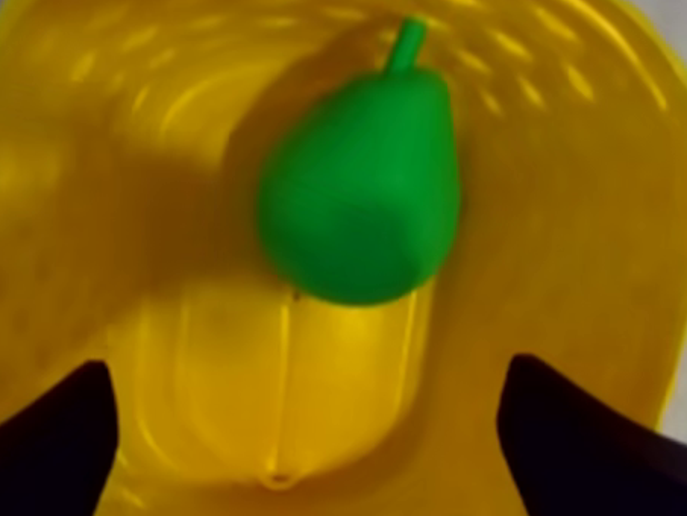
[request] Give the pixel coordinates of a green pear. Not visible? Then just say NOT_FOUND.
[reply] column 364, row 178
